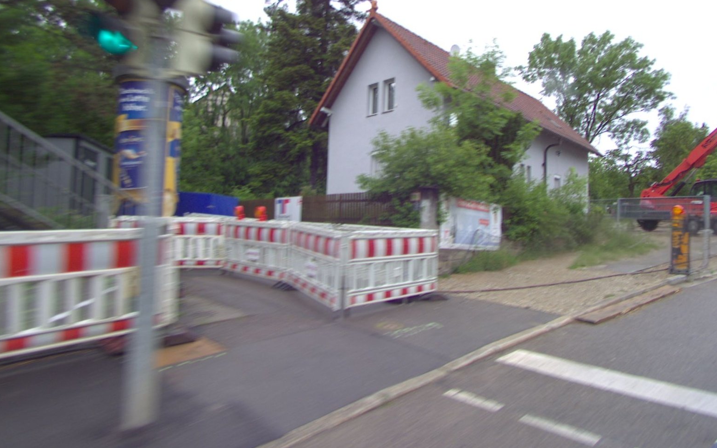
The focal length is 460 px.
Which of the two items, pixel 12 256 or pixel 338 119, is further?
pixel 338 119

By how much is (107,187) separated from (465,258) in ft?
24.4

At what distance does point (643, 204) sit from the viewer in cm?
2176

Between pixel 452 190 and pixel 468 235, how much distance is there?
1361 mm

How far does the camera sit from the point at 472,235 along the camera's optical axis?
435 inches

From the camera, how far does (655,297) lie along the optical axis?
26.5ft

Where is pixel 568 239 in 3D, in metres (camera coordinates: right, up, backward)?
(7.78, -0.57, -16.96)

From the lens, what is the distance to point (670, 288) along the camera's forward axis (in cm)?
896

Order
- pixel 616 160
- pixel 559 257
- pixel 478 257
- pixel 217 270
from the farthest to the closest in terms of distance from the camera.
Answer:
pixel 616 160
pixel 559 257
pixel 478 257
pixel 217 270

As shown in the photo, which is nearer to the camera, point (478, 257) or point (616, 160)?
point (478, 257)

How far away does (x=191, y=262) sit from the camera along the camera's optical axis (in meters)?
9.28

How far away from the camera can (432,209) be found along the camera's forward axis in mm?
9688

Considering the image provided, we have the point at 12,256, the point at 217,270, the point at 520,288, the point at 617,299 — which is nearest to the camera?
the point at 12,256

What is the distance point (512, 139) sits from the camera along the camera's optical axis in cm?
1263

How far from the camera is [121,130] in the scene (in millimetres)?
10189

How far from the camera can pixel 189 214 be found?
38.4ft

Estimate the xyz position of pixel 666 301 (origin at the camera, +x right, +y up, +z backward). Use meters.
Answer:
(5.33, -1.29, -7.94)

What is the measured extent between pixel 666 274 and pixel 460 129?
575 centimetres

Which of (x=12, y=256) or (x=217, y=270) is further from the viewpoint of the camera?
(x=217, y=270)

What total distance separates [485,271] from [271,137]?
49.9ft

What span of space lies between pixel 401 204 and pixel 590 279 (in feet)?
14.0

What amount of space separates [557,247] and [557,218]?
2.00 m

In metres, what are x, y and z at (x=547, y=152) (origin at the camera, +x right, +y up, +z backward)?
(8.35, 3.03, -20.16)
